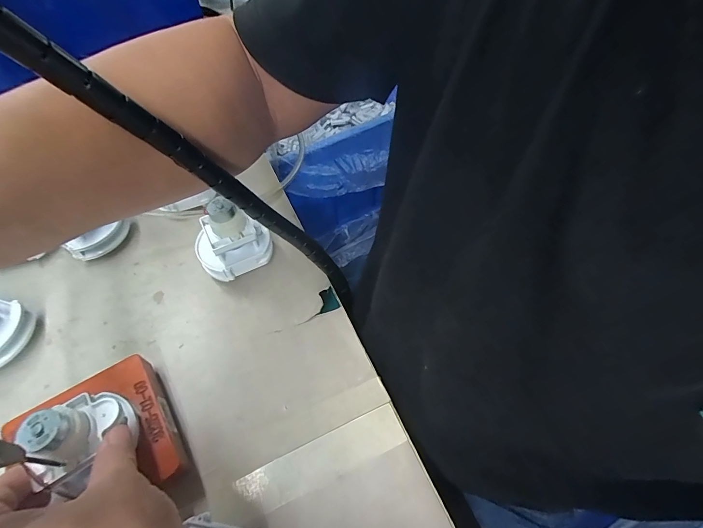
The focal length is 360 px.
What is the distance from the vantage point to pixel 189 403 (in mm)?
298

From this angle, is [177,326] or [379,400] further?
[177,326]

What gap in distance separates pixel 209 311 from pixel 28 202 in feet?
0.685

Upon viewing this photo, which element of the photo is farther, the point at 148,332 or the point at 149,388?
the point at 148,332

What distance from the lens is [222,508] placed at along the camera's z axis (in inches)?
10.13

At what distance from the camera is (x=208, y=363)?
0.318 meters

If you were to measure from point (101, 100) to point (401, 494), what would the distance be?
29.8 cm

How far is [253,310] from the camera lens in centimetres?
34.7

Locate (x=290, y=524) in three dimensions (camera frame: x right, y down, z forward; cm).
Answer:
(-4.3, 18.1, 25.4)

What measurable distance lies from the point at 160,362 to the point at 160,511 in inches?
6.26

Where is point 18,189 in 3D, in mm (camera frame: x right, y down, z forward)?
(-129, -29, 141)

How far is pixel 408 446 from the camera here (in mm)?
283

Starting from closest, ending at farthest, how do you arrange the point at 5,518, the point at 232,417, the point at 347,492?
the point at 5,518
the point at 347,492
the point at 232,417

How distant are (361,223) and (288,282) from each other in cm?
65.2

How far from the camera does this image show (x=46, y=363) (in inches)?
12.42

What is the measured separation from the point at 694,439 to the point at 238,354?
0.302 meters

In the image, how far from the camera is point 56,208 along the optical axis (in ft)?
0.529

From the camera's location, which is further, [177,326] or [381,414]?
[177,326]

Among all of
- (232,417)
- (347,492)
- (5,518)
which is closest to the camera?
(5,518)

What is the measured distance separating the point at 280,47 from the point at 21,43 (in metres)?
0.142

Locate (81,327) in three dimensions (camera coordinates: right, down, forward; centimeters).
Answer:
(-24.8, 5.8, 33.4)

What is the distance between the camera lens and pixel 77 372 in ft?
1.031

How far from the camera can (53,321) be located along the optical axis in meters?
0.331
